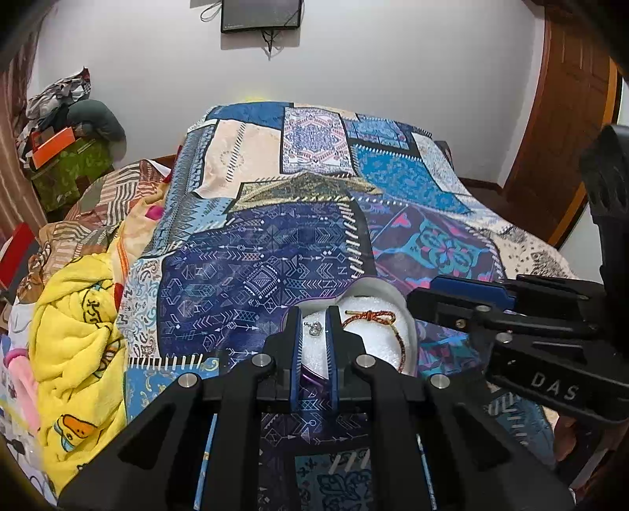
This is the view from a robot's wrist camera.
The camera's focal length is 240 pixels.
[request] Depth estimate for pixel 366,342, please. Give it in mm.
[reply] Pixel 366,342 sits about 161 millimeters away.
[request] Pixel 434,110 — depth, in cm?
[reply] That's 124.5 centimeters.
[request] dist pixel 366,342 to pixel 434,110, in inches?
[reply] ~65.1 inches
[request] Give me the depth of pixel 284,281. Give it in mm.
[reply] I'd say 210 millimeters.
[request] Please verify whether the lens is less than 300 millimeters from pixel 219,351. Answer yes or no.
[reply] Yes.
